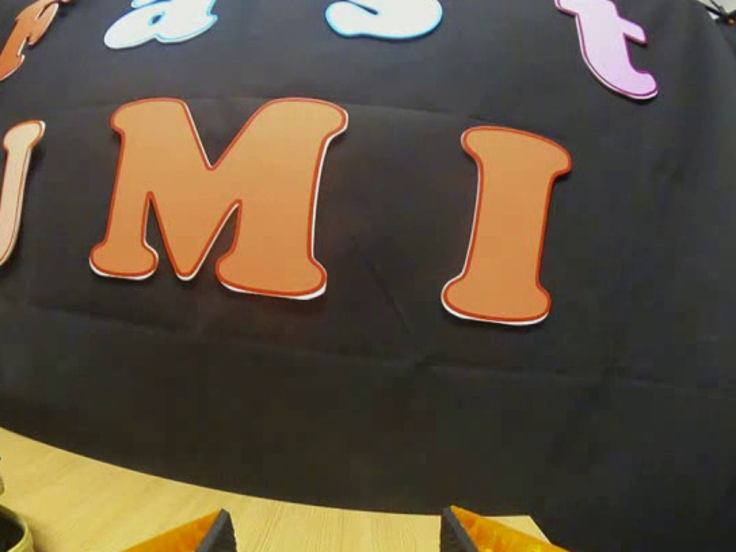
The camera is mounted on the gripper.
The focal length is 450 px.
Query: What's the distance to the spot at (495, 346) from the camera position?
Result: 55.5 centimeters
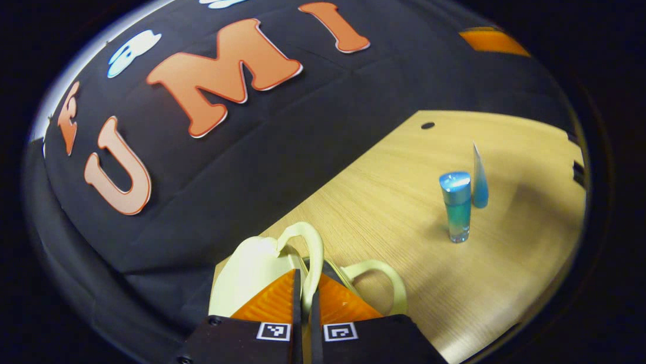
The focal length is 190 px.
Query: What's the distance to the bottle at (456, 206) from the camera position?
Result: 18.5 centimeters
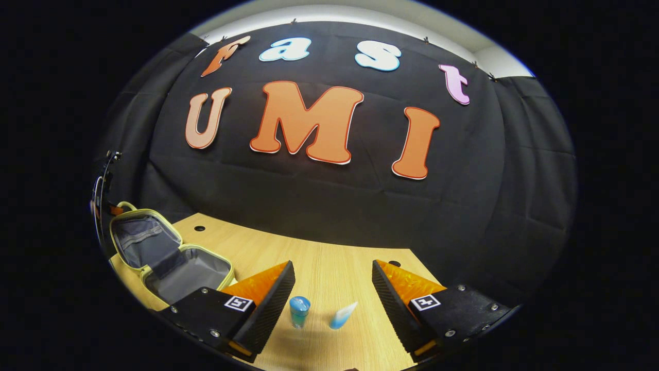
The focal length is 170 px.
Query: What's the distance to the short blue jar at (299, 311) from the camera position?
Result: 20.6 centimeters
